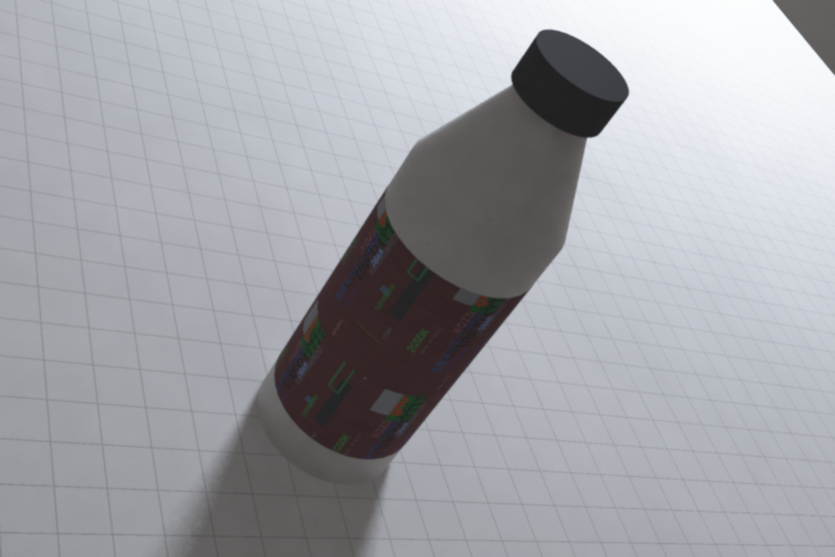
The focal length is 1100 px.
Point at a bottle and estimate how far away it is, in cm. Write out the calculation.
Position in the image: (438, 265)
Endpoints: (372, 209), (516, 305)
Apparent size = √((516 − 372)² + (305 − 209)²) = 173 px
Actual size ≈ 5.2 cm
Depth = focal length × actual size ÷ apparent size = 1100 × 5.2 ÷ 173 = 33.1 cm
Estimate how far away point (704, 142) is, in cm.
74.5
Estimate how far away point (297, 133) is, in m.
0.509
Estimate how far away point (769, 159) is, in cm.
78.2
